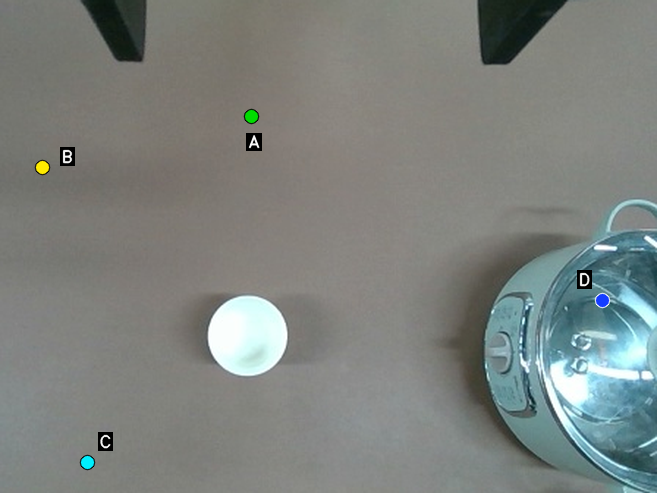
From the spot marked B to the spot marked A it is 25.1 centimeters.
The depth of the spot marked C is 57.9 centimeters.
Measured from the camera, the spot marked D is 63.2 centimeters away.
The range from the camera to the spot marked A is 68.0 centimeters.
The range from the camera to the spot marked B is 63.1 centimeters.
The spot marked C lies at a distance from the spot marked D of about 57.5 centimeters.
